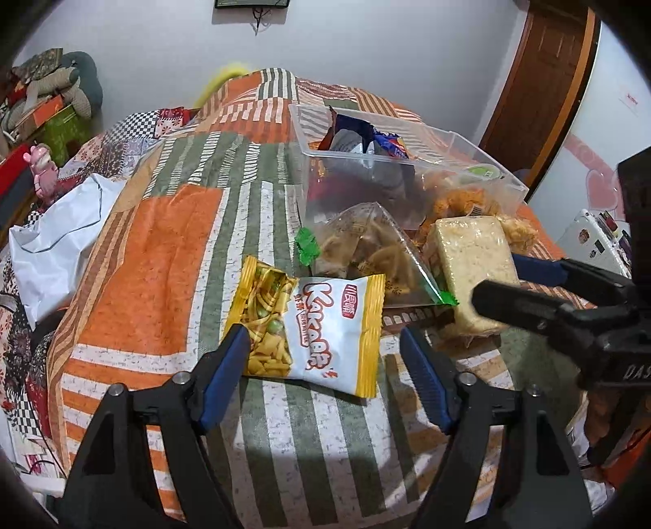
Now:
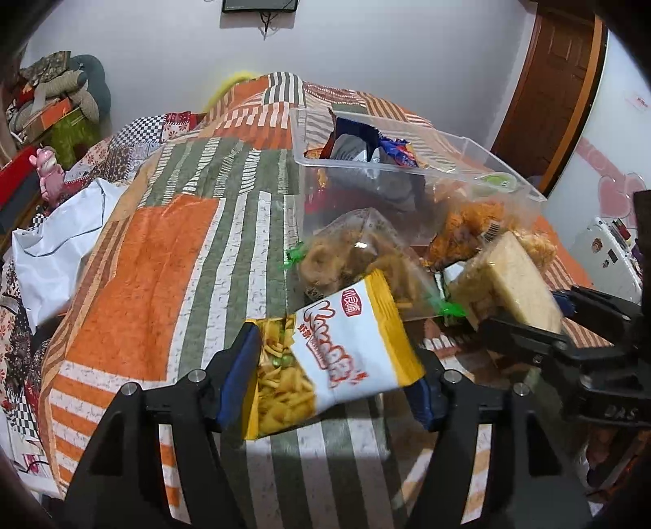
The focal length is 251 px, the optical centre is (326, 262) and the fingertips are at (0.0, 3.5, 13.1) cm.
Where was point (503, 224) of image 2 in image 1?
[484, 208]
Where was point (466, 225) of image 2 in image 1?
[452, 209]
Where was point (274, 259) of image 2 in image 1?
[279, 241]
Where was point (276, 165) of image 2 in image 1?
[275, 157]
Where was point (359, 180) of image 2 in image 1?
[356, 169]
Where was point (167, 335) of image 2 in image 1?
[184, 310]
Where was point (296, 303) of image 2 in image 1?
[301, 277]
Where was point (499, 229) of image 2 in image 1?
[481, 212]
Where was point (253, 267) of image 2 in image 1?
[260, 248]
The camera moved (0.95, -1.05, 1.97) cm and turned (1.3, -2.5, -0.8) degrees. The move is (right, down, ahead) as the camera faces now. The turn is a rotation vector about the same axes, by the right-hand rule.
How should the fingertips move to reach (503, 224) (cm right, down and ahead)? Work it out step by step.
Same point in image 1: (484, 208)
Lens distortion: too large to triangulate
Estimated depth ~ 14.3 cm
Right of the camera ~ 12.5 cm
Down from the camera ~ -2.7 cm
Offset = (right, down, depth) - fingertips = (12.5, -2.7, 14.3) - (0.0, 3.5, 13.1) = (12.5, -6.2, 1.2) cm
If I closed now, would that point be between the fingertips? no
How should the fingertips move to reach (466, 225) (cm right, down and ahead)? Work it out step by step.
Same point in image 1: (452, 209)
Lens distortion: too large to triangulate
Estimated depth ~ 15.6 cm
Right of the camera ~ 9.9 cm
Down from the camera ~ -2.7 cm
Offset = (right, down, depth) - fingertips = (9.9, -2.7, 15.6) - (0.0, 3.5, 13.1) = (9.9, -6.2, 2.5) cm
If I closed now, would that point be between the fingertips? no
